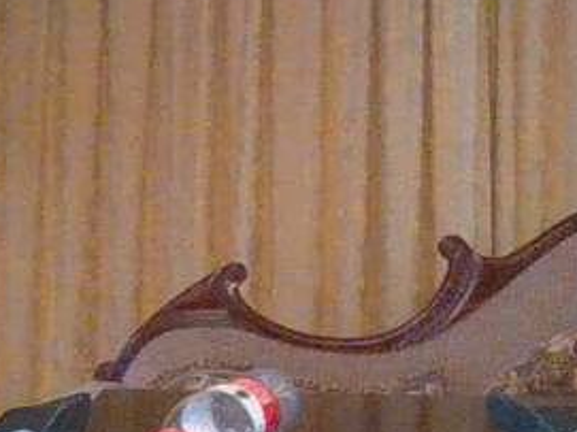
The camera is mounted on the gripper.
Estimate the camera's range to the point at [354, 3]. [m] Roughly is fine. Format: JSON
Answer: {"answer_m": 2.7}
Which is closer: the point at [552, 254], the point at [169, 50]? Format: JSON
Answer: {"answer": "point at [552, 254]"}
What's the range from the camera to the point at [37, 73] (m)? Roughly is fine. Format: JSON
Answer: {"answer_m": 2.6}
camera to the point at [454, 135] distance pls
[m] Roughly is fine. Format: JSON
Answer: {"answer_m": 2.6}
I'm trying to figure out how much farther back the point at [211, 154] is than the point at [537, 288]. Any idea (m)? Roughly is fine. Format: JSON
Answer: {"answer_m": 0.5}
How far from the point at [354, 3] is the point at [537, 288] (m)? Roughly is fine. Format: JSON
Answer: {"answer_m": 1.1}
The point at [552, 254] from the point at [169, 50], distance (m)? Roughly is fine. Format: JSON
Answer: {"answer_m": 1.3}
